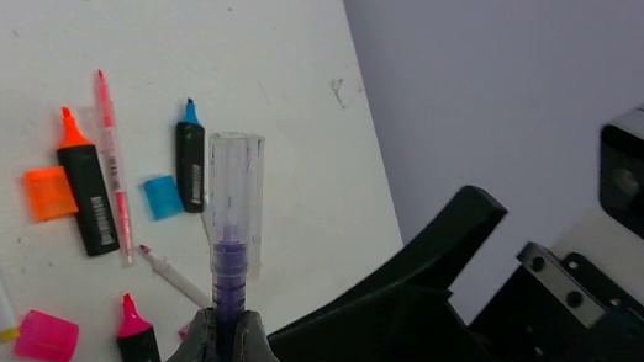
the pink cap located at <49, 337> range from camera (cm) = 27.9
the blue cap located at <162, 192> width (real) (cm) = 2.5
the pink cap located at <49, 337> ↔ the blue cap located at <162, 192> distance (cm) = 13.7
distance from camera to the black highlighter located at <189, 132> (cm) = 39.6
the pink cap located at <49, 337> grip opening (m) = 0.032
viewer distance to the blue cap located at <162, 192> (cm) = 36.7
